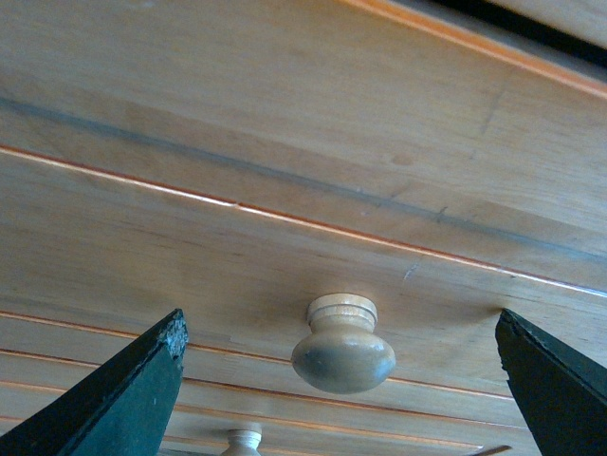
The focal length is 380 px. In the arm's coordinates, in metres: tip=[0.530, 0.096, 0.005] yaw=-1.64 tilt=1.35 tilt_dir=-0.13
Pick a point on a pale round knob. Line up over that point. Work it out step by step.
Pale round knob: pixel (342, 348)
Going straight down, the gripper lands at: (333, 317)
Offset right in the picture: about -0.002 m
Offset up in the picture: about -0.013 m
Picture right, in the arm's axes = (cos(yaw), sin(yaw)) = (cos(-1.64), sin(-1.64)) = (-0.069, -0.998)
Picture up, in the arm's axes = (-sin(yaw), cos(yaw)) = (0.998, -0.069)
Move = offset right * picture right + offset up * picture up = -0.002 * (-0.069, -0.998) + (-0.013) * (0.998, -0.069) = (-0.013, 0.003) m
Target = tip + move = (0.530, 0.096) + (-0.013, 0.003) = (0.517, 0.099) m
Length of the move = sqrt((-0.013)^2 + 0.003^2) = 0.013 m
Lined up already (within 0.02 m)? 0.013 < 0.02, so yes
